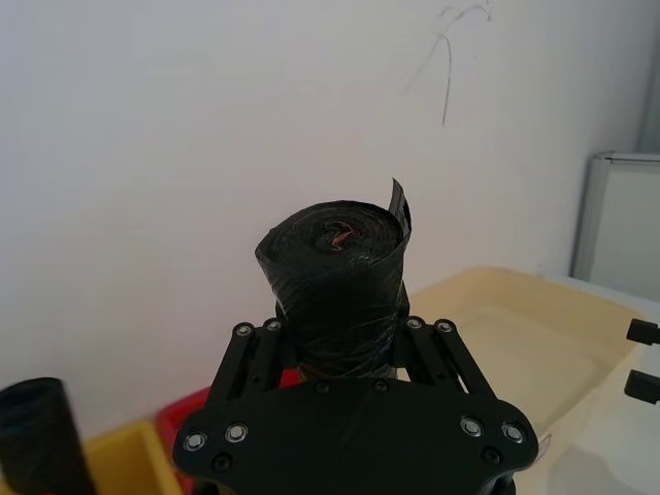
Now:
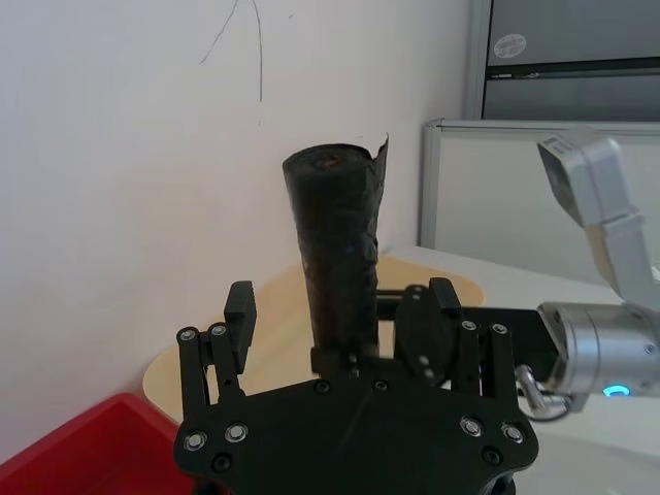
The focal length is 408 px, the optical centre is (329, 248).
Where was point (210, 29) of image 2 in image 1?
[414, 67]
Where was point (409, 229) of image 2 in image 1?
[562, 260]
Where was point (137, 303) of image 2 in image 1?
hidden
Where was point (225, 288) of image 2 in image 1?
hidden
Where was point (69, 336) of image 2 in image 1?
hidden
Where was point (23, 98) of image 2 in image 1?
[291, 118]
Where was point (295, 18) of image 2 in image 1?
[480, 55]
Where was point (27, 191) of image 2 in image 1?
[281, 183]
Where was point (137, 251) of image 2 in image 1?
hidden
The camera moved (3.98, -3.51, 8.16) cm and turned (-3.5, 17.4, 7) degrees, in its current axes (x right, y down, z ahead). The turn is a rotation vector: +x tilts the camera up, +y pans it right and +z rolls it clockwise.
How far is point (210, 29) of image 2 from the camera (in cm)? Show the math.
Same point in image 1: (414, 67)
Lens distortion: small
Without the rotation = (414, 67) rotated by (3.5, -17.4, -7) degrees = (265, 36)
Disparity in x = 265 - 210 = 55 px
Pixels from centre = 265 - 329 = -64 px
Depth = (focal length * move right - pixels from centre * move ahead) / disparity = (408 * 3.98 - (-64) * 8.16) / 55 = (1623.84 - (-522.24)) / 55 = 2146.08 / 55 = 39.0 cm
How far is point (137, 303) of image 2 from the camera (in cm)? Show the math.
Same point in image 1: hidden, so can't triangulate
Depth: about 38.3 cm
